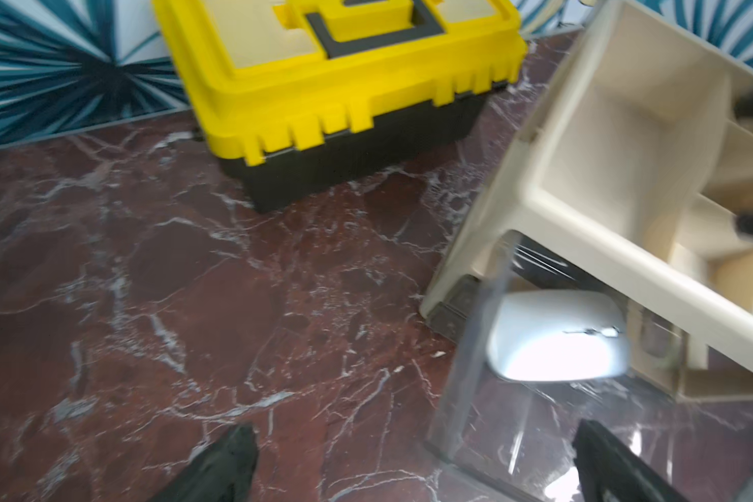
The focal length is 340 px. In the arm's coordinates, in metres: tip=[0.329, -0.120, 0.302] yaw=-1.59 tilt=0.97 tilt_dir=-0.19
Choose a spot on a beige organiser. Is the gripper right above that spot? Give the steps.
Beige organiser: at (633, 166)
Spot straight below the gripper: (347, 434)
Gap right in the picture ≈ 0.173 m
Gap up in the picture ≈ 0.158 m
Picture right, in the arm's axes = (cos(yaw), sin(yaw)) = (cos(-1.59), sin(-1.59)) = (-0.019, -1.000)
Picture up, in the arm's axes = (-sin(yaw), cos(yaw)) = (1.000, -0.019)
Move = gap right * picture right + gap up * picture up = 0.173 * (-0.019, -1.000) + 0.158 * (1.000, -0.019) = (0.155, -0.176) m
Goal = tip + move = (0.329, -0.120) + (0.155, -0.176) = (0.484, -0.296) m
Length of the move = sqrt(0.155^2 + (-0.176)^2) = 0.235 m
Lined up (within 0.02 m)? 0.235 >= 0.02, so no
